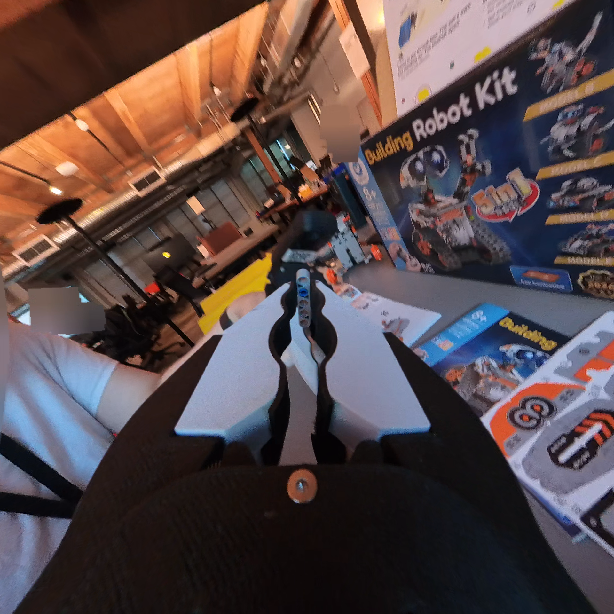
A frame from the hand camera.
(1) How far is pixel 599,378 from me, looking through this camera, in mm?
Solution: 190 millimetres.
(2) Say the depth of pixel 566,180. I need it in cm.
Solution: 19.9 centimetres.
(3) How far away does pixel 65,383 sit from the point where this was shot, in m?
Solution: 0.379 metres.
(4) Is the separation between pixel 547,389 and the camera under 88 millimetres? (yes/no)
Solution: No.
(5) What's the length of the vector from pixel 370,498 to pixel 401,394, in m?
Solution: 0.030 metres.
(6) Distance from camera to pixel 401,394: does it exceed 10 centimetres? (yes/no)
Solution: No.
